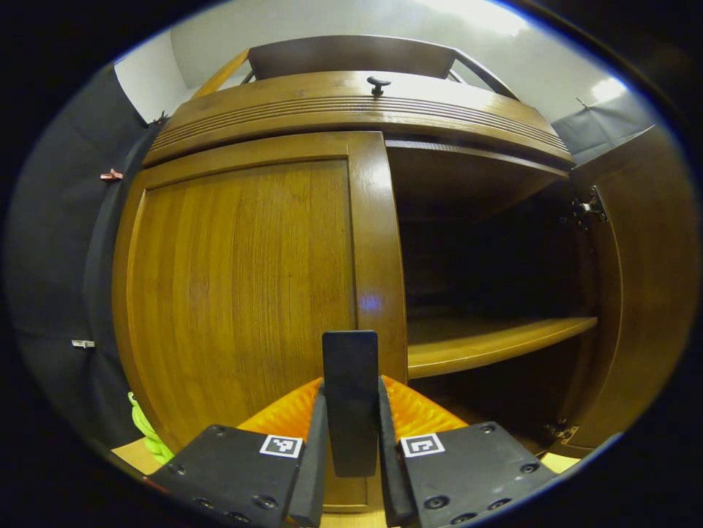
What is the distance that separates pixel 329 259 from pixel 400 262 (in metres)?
0.049

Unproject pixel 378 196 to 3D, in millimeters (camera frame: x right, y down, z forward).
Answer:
(21, -58, 168)

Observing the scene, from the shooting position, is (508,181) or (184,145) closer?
(184,145)

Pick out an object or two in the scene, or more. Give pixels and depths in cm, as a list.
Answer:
- shoe cabinet (490, 257): 42.6 cm

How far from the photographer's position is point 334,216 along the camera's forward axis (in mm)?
166

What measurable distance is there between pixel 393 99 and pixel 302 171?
14.3 centimetres

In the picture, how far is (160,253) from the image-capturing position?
0.510ft

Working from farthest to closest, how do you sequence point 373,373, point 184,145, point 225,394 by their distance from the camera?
1. point 184,145
2. point 225,394
3. point 373,373

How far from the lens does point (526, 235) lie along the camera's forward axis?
30.9 cm

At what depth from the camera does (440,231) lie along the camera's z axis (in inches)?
18.71

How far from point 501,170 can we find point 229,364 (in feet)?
1.155

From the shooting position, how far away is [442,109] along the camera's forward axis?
7.33 inches

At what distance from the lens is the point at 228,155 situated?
0.170 m

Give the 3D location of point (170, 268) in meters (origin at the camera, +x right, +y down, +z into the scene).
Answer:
(-0.152, 0.004, 0.154)

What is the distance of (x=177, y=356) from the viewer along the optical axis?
0.142 m

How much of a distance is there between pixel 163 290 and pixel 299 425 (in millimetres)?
164

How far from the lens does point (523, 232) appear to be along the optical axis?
0.317 meters

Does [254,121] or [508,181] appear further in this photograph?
[508,181]
